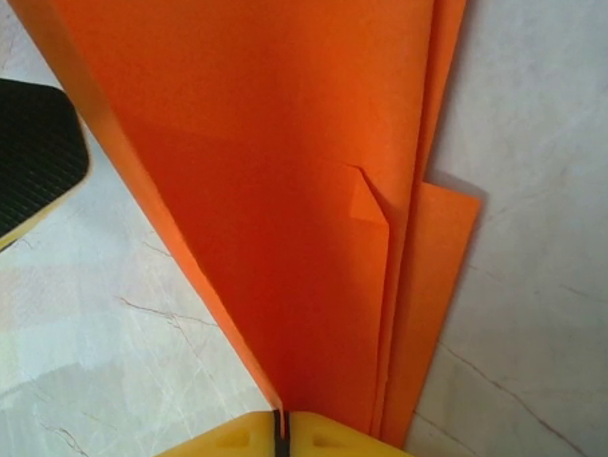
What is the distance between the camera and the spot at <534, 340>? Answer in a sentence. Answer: The distance between the lens and the spot at <534, 340> is 66 mm.
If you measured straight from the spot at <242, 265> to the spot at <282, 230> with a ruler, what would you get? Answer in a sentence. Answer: In the real scene, the spot at <242, 265> and the spot at <282, 230> are separated by 10 mm, point to point.
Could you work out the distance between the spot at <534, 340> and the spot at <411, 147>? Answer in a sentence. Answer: The Euclidean distance from the spot at <534, 340> to the spot at <411, 147> measures 29 mm.
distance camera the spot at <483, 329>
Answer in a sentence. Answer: The spot at <483, 329> is at a depth of 71 mm.
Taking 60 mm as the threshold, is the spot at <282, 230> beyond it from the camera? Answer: yes
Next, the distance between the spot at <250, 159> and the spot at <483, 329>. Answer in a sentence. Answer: The vector from the spot at <250, 159> to the spot at <483, 329> has a length of 42 mm.
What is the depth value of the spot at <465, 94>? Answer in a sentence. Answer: The z-distance from the camera to the spot at <465, 94> is 70 mm.
